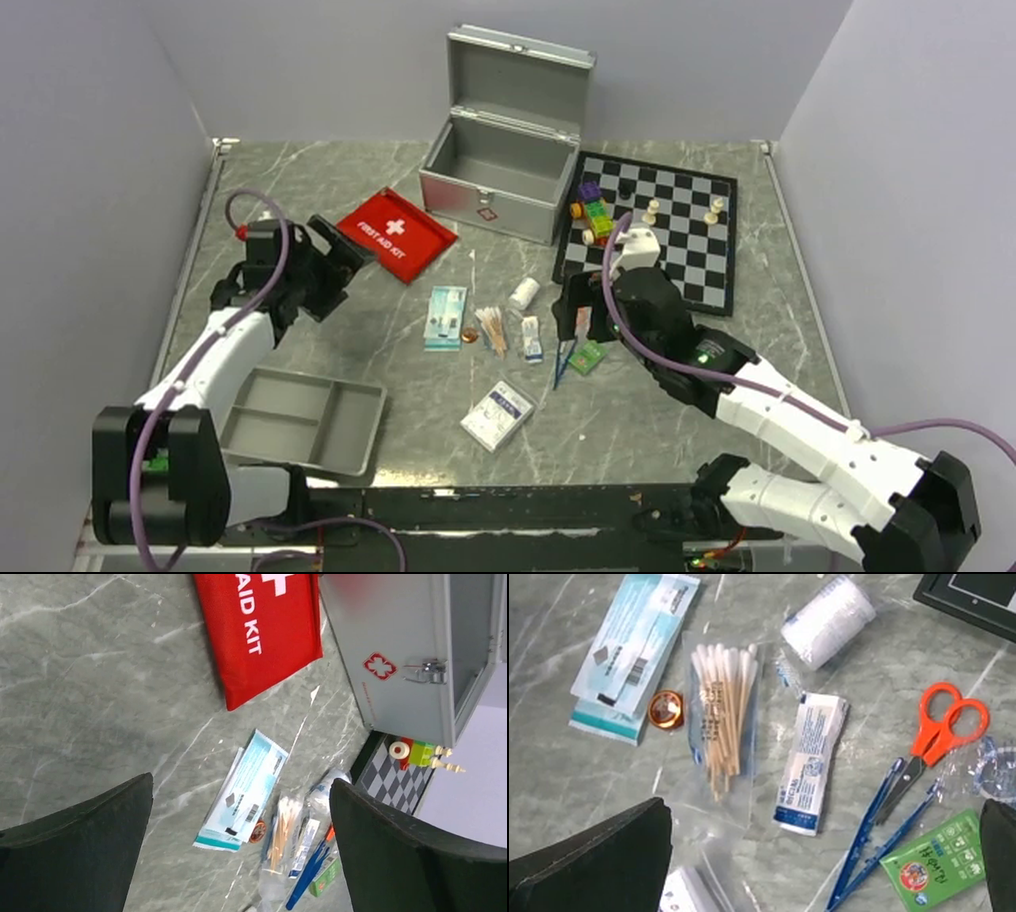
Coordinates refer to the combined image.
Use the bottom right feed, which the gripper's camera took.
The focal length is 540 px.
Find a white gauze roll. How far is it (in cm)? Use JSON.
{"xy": [827, 620], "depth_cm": 31.3}
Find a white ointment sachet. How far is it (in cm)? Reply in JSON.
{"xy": [811, 762], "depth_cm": 32.0}
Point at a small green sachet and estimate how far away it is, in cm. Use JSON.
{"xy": [937, 866], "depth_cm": 28.5}
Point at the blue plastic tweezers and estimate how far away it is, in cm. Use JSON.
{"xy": [868, 866], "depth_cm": 30.6}
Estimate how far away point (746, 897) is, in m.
0.322
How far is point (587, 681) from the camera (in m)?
0.368
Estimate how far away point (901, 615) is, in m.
0.333
